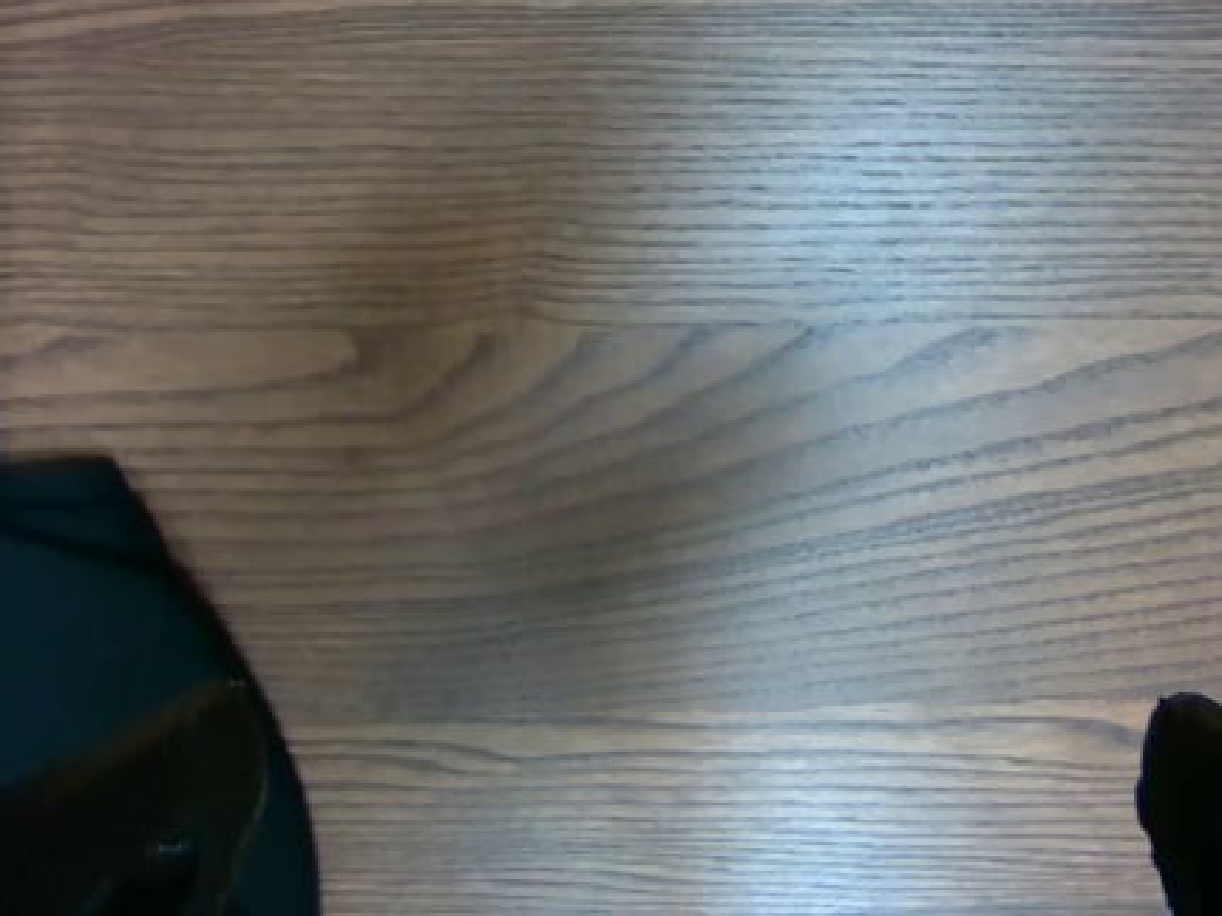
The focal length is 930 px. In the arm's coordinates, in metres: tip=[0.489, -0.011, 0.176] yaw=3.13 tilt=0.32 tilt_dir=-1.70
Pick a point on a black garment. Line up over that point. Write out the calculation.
Black garment: at (7, 628)
Where the gripper would land: (681, 437)
Error right in the image ≈ -0.195 m
Error up in the image ≈ -0.055 m
Image right, in the arm's axes = (cos(yaw), sin(yaw)) = (cos(3.13), sin(3.13)) = (-1.000, 0.012)
Image up, in the arm's axes = (-sin(yaw), cos(yaw)) = (-0.012, -1.000)
Move = error right * image right + error up * image up = -0.195 * (-1.000, 0.012) + (-0.055) * (-0.012, -1.000) = (0.196, 0.053) m
Goal = tip + move = (0.489, -0.011) + (0.196, 0.053) = (0.685, 0.042) m
Distance to move = sqrt(0.196^2 + 0.053^2) = 0.203 m
Lined up before the move (within 0.02 m)? 0.203 >= 0.02, so no
